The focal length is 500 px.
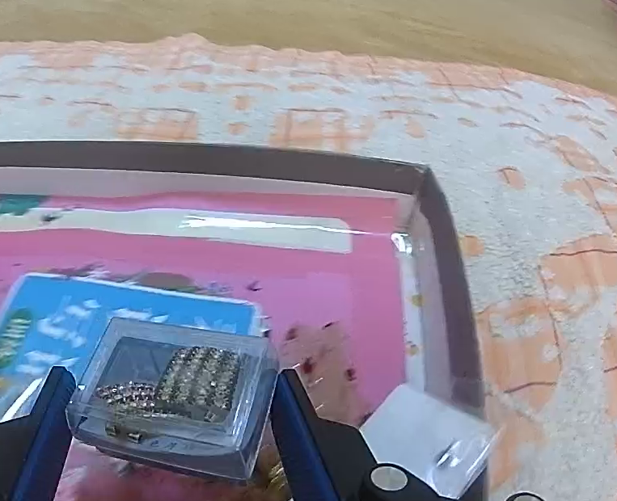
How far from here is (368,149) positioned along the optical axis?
0.33m

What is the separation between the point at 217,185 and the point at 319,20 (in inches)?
16.79

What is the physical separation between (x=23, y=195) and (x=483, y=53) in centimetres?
53.0

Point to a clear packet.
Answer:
(429, 439)

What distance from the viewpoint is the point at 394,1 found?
0.74 m

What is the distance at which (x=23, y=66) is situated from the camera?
1.513 ft

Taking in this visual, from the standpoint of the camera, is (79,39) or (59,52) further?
(79,39)

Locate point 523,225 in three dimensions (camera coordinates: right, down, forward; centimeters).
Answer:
(13.2, -1.5, 28.0)

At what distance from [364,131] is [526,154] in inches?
5.08

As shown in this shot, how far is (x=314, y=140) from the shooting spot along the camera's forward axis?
332mm

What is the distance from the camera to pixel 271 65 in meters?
0.43

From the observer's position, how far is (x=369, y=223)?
0.886 feet

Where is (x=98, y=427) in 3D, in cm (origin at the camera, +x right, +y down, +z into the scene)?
(-4.7, 4.2, 10.3)

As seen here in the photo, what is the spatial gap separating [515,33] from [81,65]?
2.026 feet

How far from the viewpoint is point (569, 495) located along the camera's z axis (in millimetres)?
160

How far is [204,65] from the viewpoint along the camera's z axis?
429 mm

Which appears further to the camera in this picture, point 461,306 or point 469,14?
point 469,14

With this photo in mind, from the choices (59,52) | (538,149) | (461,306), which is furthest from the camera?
(59,52)
